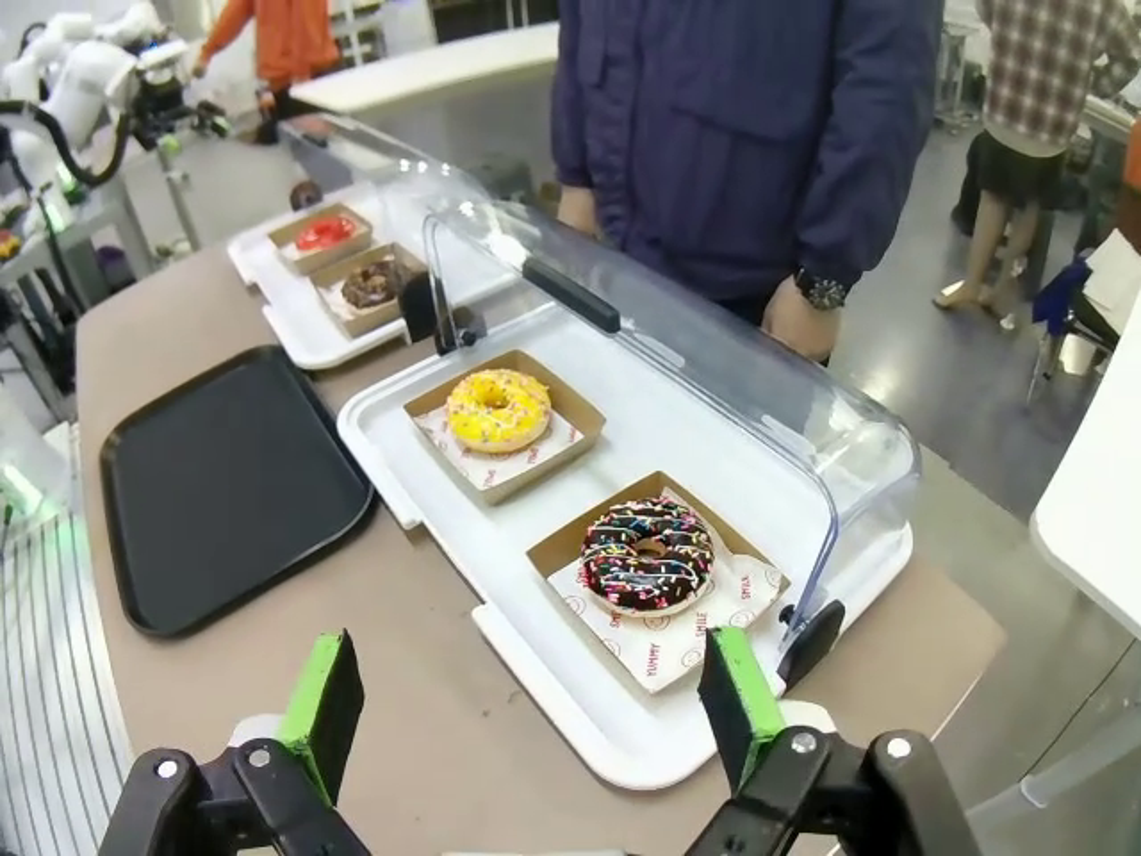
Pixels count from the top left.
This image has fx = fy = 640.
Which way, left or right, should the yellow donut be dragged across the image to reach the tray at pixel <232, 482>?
left
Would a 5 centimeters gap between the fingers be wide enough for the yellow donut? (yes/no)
no
